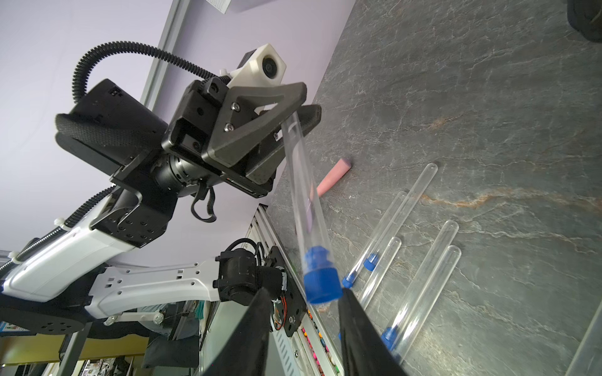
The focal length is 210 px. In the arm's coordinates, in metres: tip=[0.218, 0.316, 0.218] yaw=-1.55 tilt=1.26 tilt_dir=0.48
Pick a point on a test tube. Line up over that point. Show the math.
Test tube: pixel (402, 205)
Going straight down, the gripper lands at: (484, 316)
Gap right in the picture ~ -0.047 m
Gap up in the picture ~ 0.125 m
Picture right, in the arm's axes = (cos(yaw), sin(yaw)) = (cos(-1.55), sin(-1.55)) = (0.021, -1.000)
Picture up, in the arm's axes = (-sin(yaw), cos(yaw)) = (1.000, 0.021)
Move = gap right * picture right + gap up * picture up = -0.047 * (0.021, -1.000) + 0.125 * (1.000, 0.021) = (0.124, 0.050) m
Target = tip + move = (0.218, 0.316) + (0.124, 0.050) = (0.342, 0.366) m
Distance to move = sqrt(0.124**2 + 0.050**2) = 0.134 m
Lined up before the move (within 0.02 m)? 0.134 >= 0.02, so no
